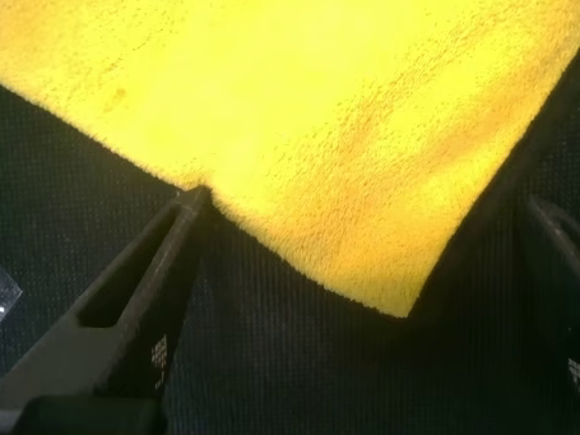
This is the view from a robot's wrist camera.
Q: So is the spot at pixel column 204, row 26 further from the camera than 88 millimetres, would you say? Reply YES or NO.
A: YES
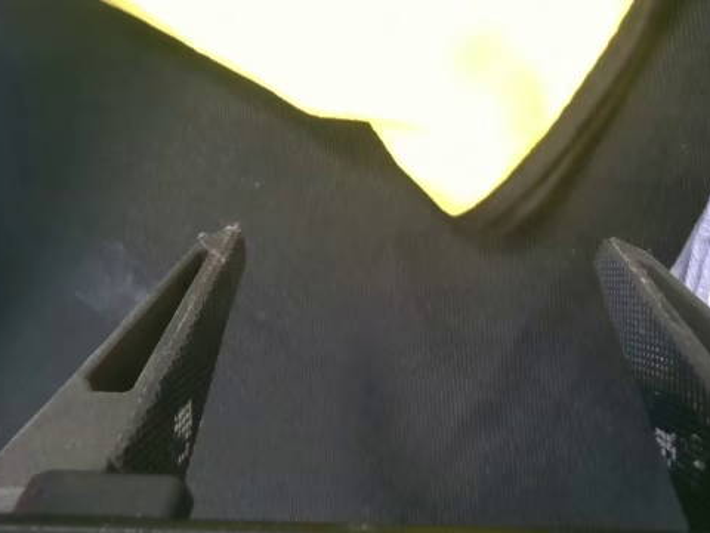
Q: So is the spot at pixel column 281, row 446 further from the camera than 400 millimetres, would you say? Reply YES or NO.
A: NO
